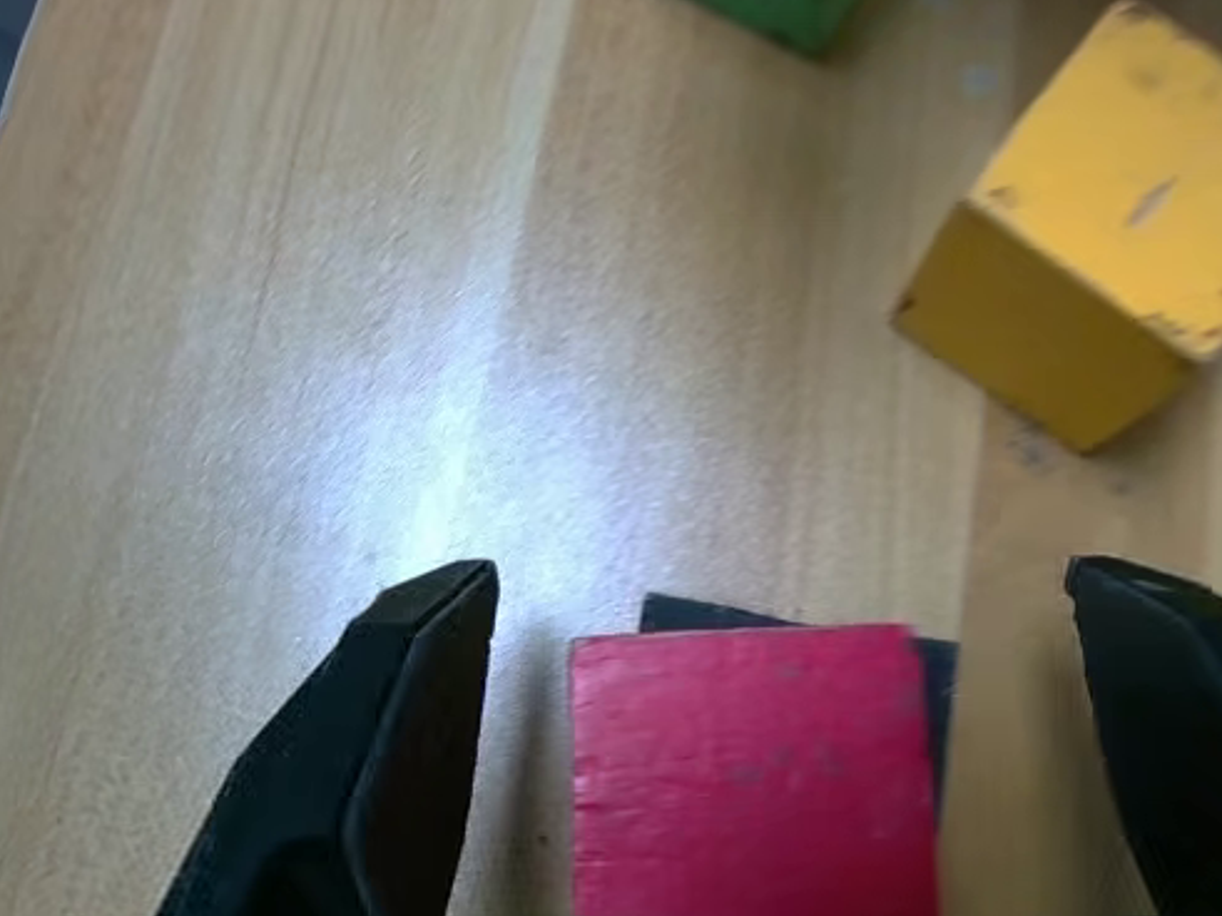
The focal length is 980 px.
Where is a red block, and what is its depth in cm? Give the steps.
Position in the image: (752, 770)
Edge pixels: (575, 810), (930, 797)
Size in the image = sqrt((930 - 575)^2 + (810 - 797)^2) = 355 px
Physical size: about 3.9 cm
Distance = focal length * physical size / size in the image = 980 * 3.9 / 355 = 10.8 cm
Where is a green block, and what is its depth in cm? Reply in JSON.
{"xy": [797, 3], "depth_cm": 16.2}
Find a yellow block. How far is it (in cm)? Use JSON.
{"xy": [1138, 207], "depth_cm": 12.5}
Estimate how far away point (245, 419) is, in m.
0.153
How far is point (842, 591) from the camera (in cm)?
15.0
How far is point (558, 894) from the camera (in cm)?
14.0
